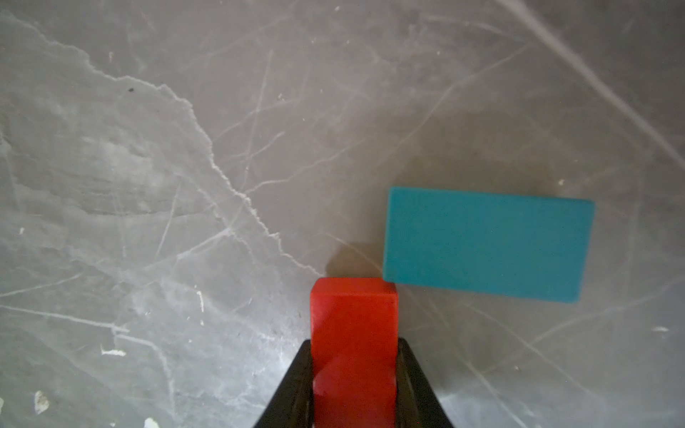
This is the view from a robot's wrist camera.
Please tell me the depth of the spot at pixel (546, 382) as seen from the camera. 8.7 cm.
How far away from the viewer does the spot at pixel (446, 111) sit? 8.2 cm.
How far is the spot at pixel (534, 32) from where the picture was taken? 7.6 cm.
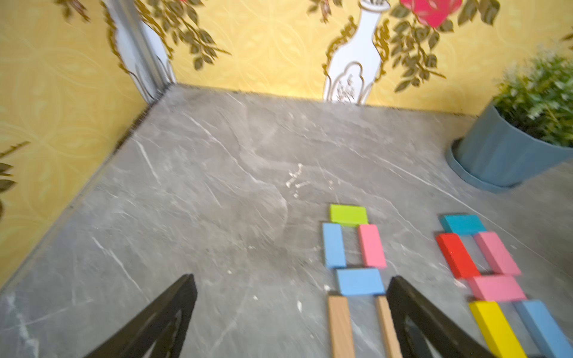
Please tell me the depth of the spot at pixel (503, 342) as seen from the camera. 24.4 cm.
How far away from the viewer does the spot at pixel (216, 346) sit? 23.9 cm.
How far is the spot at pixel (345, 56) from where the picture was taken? 49.4 cm.
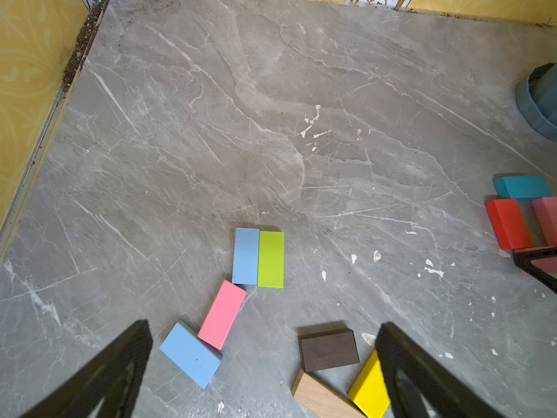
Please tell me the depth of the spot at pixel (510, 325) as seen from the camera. 30.4 cm.
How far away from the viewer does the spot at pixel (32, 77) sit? 30.9 cm.
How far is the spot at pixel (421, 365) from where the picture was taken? 7.2 cm.
